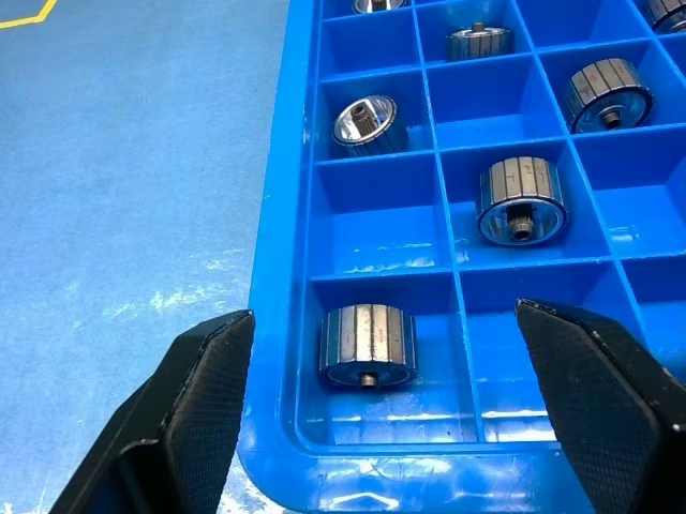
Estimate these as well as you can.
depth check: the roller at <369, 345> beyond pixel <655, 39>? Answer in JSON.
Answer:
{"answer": false}
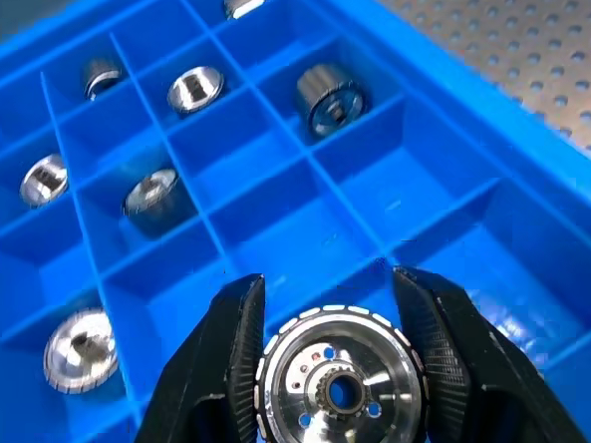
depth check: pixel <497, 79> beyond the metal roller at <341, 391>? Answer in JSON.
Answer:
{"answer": true}
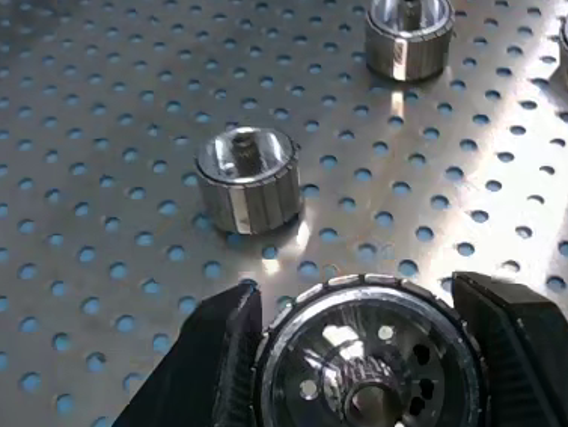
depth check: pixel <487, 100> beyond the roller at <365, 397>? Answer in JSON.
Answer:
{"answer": true}
